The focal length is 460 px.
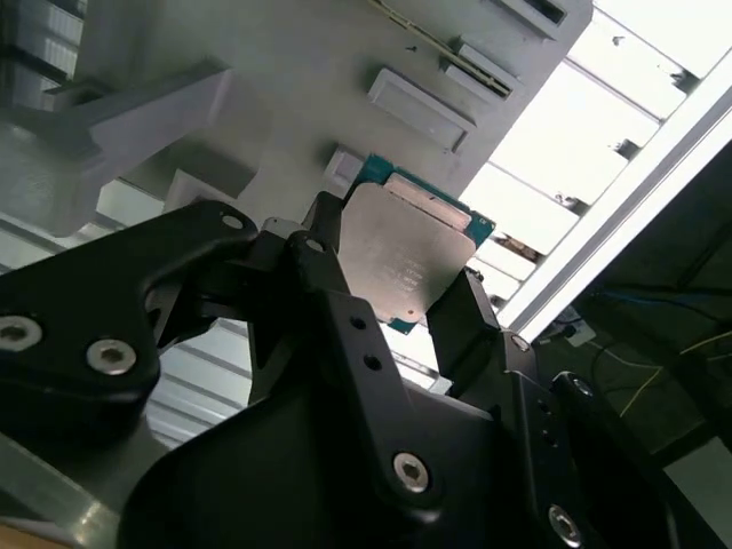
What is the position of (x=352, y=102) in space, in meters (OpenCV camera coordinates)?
(-0.006, -0.090, 0.240)

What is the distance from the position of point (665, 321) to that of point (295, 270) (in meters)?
1.43

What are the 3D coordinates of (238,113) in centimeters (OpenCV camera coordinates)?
(-6.9, -8.6, 24.8)

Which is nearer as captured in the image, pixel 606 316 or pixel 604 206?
pixel 604 206

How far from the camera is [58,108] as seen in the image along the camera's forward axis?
0.720 feet

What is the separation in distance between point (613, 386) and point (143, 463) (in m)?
1.61

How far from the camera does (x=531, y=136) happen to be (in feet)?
0.82

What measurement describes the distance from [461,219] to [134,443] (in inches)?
4.22

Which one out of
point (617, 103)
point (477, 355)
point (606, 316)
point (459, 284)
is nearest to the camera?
point (477, 355)

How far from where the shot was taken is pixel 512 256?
289 millimetres

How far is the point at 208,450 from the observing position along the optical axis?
0.201 feet

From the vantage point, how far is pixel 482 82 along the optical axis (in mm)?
211

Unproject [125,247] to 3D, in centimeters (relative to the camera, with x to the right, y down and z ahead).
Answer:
(-4.3, -0.4, 8.2)

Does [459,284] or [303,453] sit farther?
[459,284]

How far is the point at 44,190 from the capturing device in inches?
4.94

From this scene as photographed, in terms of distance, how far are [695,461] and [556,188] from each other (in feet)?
5.59

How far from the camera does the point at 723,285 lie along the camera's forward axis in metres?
1.16

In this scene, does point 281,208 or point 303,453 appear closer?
point 303,453

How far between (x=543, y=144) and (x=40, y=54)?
0.924 feet

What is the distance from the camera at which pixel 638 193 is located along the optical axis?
0.853ft

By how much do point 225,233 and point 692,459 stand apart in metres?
1.90

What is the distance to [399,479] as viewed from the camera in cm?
6.0

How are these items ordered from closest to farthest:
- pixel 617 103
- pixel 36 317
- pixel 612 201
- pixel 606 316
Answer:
pixel 36 317 < pixel 617 103 < pixel 612 201 < pixel 606 316
